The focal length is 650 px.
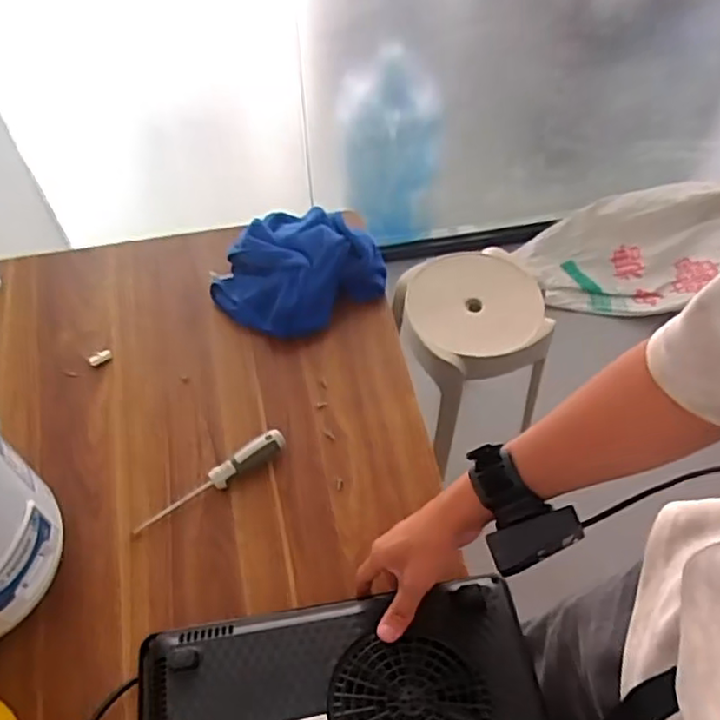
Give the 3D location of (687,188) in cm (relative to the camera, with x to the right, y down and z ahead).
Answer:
(87.5, -43.7, 184.7)

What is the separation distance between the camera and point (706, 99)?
1.81 m

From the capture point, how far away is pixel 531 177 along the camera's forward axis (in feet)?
6.32

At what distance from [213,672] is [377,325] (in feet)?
1.53

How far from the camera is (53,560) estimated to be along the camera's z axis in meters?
0.59

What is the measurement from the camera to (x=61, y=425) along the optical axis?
2.463 ft

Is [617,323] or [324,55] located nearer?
[324,55]

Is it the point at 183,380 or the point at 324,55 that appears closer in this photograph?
the point at 183,380

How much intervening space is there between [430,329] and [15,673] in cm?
84.8

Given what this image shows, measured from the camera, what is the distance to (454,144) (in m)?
1.81

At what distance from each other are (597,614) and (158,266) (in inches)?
26.94

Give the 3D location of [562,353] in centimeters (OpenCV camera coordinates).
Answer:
(53.1, -0.3, 173.7)

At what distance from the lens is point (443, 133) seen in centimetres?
179.2

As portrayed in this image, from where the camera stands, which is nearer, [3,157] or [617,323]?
[3,157]

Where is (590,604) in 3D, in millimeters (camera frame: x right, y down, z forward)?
(244, 259, 654)

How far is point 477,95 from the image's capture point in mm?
1715

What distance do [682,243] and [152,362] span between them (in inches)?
60.88

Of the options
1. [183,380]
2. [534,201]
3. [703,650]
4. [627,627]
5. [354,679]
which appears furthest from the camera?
[534,201]

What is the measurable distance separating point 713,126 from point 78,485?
1870 mm

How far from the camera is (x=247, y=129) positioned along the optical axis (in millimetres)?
1737

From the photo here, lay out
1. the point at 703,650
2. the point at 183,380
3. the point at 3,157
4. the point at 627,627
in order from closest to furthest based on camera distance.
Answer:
the point at 703,650 < the point at 627,627 < the point at 183,380 < the point at 3,157

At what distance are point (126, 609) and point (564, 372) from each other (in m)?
1.35

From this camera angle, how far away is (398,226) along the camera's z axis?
1.97 m
